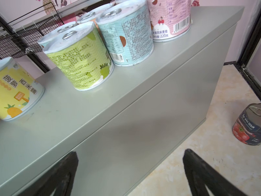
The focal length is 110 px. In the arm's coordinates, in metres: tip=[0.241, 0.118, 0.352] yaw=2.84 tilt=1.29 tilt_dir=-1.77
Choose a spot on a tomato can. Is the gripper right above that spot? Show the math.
Tomato can: pixel (259, 123)
Going straight down, the gripper lands at: (128, 155)
Error right in the image ≈ 0.268 m
Error up in the image ≈ 0.113 m
Image right, in the arm's axes = (cos(yaw), sin(yaw)) = (cos(2.84), sin(2.84)) = (-0.955, 0.297)
Image up, in the arm's axes = (-sin(yaw), cos(yaw)) = (-0.297, -0.955)
Move = error right · image right + error up · image up = 0.268 · (-0.955, 0.297) + 0.113 · (-0.297, -0.955) = (-0.290, -0.028) m
Target = tip + move = (0.241, 0.118) + (-0.290, -0.028) = (-0.049, 0.090) m
Distance to move = √((-0.290)² + (-0.028)²) = 0.291 m
Lined up (within 0.02 m)? 0.291 ≥ 0.02, so no
